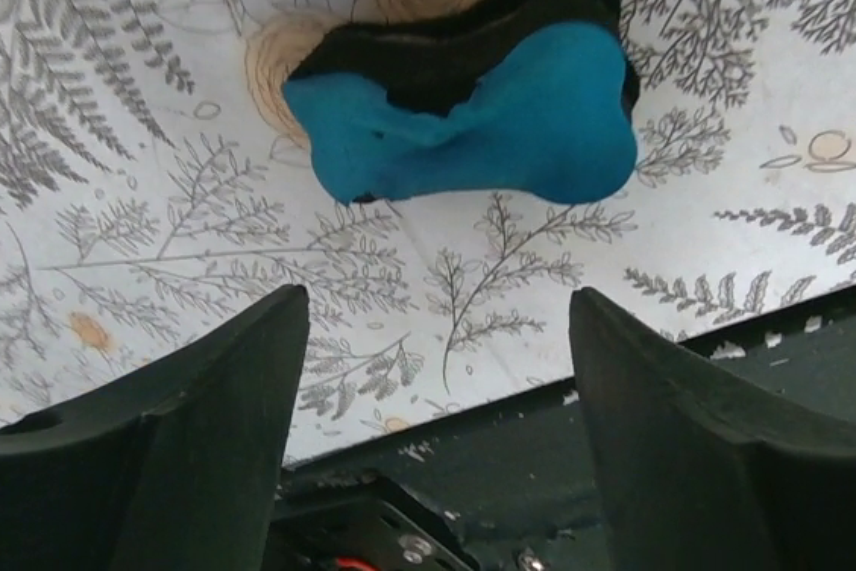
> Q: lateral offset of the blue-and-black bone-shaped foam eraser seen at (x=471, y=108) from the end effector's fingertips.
0.006 m to the right.
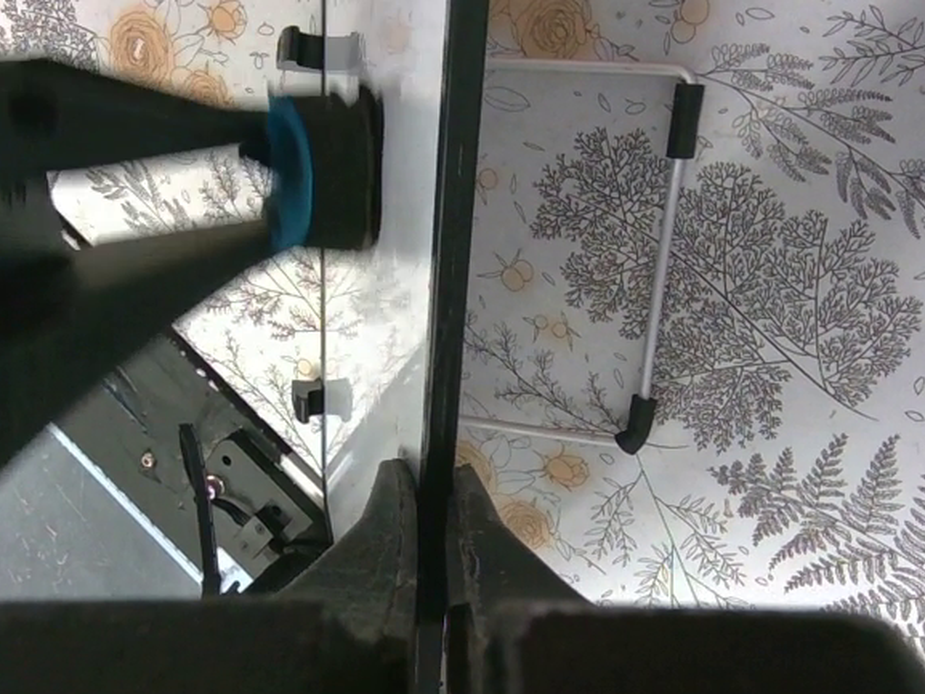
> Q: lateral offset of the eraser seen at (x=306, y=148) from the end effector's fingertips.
0.028 m to the left.
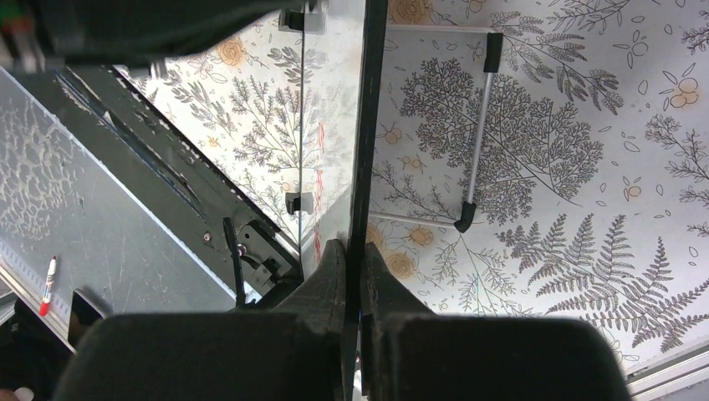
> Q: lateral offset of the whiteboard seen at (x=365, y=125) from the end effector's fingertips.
0.003 m to the right.
